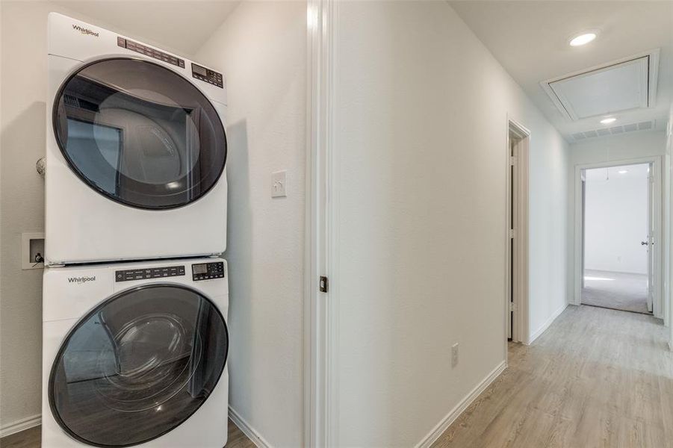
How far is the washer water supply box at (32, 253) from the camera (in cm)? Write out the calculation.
Endpoints: (32, 232), (32, 269)
Real size ≈ 19.3 cm
Apparent size = 269 - 232 = 37 px
Focal length ≈ 300 px
Depth = focal length · real size / apparent size = 300 · 19.3 / 37 = 156.5 cm
